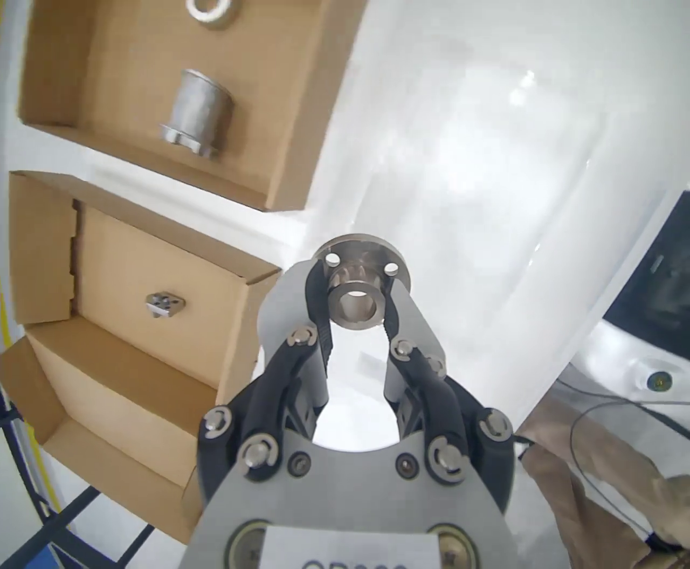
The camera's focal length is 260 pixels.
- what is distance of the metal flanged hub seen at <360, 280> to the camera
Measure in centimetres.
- 12.9 cm
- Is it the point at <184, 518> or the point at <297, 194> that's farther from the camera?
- the point at <184, 518>
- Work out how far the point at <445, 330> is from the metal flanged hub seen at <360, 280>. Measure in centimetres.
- 17.9 cm
